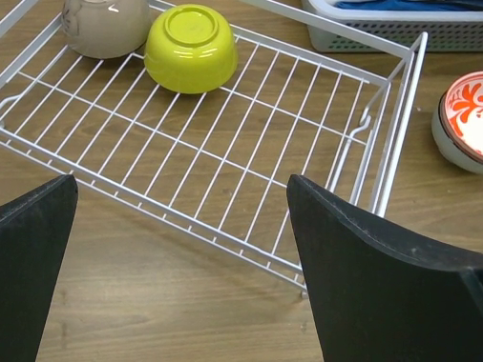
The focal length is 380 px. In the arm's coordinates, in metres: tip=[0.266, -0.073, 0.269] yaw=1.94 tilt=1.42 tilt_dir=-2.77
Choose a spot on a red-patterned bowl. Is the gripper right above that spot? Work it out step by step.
Red-patterned bowl: at (473, 119)
Spot straight below the gripper: (180, 290)
Gap right in the picture ≈ 0.337 m
Gap up in the picture ≈ 0.182 m
Picture right, in the arm's axes = (cos(yaw), sin(yaw)) = (cos(1.94), sin(1.94)) = (-0.361, 0.933)
Picture up, in the arm's axes = (-sin(yaw), cos(yaw)) = (-0.933, -0.361)
Move = gap right · picture right + gap up · picture up = 0.337 · (-0.361, 0.933) + 0.182 · (-0.933, -0.361) = (-0.291, 0.249) m
Goal = tip + move = (0.266, -0.073) + (-0.291, 0.249) = (-0.025, 0.176) m
Distance to move = √((-0.291)² + 0.249²) = 0.383 m
Lined up (within 0.02 m)? 0.383 ≥ 0.02, so no
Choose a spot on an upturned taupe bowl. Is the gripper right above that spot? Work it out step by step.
Upturned taupe bowl: at (106, 16)
Spot straight below the gripper: (180, 290)
Gap right in the picture ≈ -0.091 m
Gap up in the picture ≈ 0.272 m
Picture right, in the arm's axes = (cos(yaw), sin(yaw)) = (cos(1.94), sin(1.94)) = (-0.361, 0.933)
Picture up, in the arm's axes = (-sin(yaw), cos(yaw)) = (-0.933, -0.361)
Move = gap right · picture right + gap up · picture up = -0.091 · (-0.361, 0.933) + 0.272 · (-0.933, -0.361) = (-0.221, -0.183) m
Goal = tip + move = (0.266, -0.073) + (-0.221, -0.183) = (0.045, -0.256) m
Distance to move = √((-0.221)² + (-0.183)²) = 0.287 m
Lined up (within 0.02 m)? 0.287 ≥ 0.02, so no
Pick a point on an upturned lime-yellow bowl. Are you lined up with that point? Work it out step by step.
Upturned lime-yellow bowl: at (192, 48)
Spot straight below the gripper: (180, 290)
Gap right in the picture ≈ 0.006 m
Gap up in the picture ≈ 0.227 m
Picture right, in the arm's axes = (cos(yaw), sin(yaw)) = (cos(1.94), sin(1.94)) = (-0.361, 0.933)
Picture up, in the arm's axes = (-sin(yaw), cos(yaw)) = (-0.933, -0.361)
Move = gap right · picture right + gap up · picture up = 0.006 · (-0.361, 0.933) + 0.227 · (-0.933, -0.361) = (-0.214, -0.076) m
Goal = tip + move = (0.266, -0.073) + (-0.214, -0.076) = (0.052, -0.149) m
Distance to move = √((-0.214)² + (-0.076)²) = 0.227 m
Lined up (within 0.02 m)? 0.227 ≥ 0.02, so no
